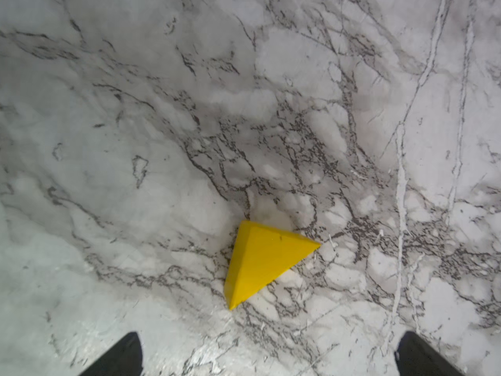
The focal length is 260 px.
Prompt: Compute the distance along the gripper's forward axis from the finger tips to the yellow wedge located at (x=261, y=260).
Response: about 5 centimeters

